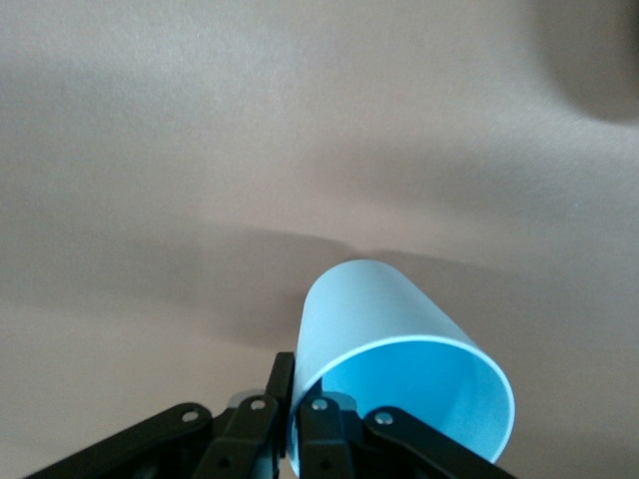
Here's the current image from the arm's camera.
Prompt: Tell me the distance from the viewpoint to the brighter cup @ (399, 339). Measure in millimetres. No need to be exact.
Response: 113

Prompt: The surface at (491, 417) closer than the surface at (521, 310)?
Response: Yes.

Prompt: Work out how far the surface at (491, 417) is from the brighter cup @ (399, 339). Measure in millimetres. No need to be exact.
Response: 54

